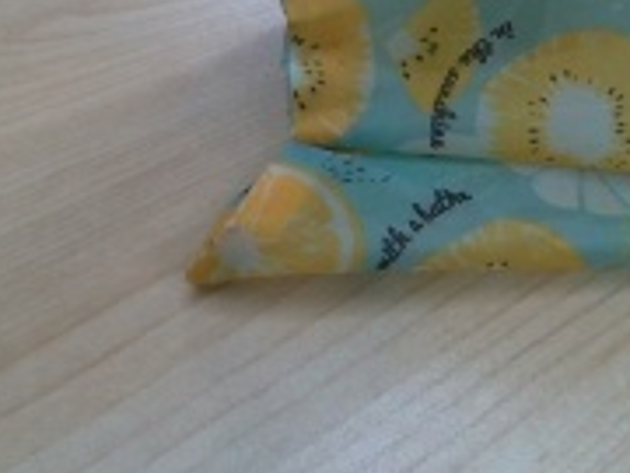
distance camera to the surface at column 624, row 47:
17.9 cm
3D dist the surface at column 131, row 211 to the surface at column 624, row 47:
12.3 cm
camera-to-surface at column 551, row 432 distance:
16.6 cm
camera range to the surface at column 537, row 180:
18.6 cm
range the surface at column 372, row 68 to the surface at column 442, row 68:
1.6 cm
